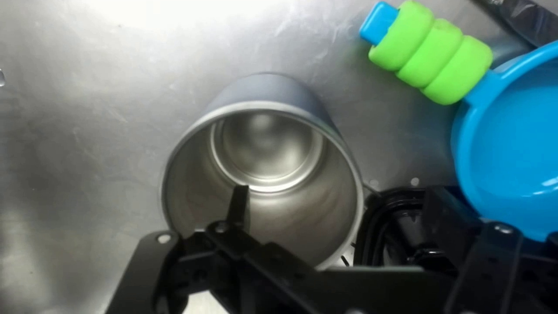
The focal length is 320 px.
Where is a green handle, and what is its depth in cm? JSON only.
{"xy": [431, 57], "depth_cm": 16.1}
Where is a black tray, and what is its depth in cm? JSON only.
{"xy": [379, 218], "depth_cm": 23.5}
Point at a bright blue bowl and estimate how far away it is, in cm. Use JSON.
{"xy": [519, 126], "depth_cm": 21.5}
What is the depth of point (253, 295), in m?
0.10
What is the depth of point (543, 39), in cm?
19.0
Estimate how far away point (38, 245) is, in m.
0.26
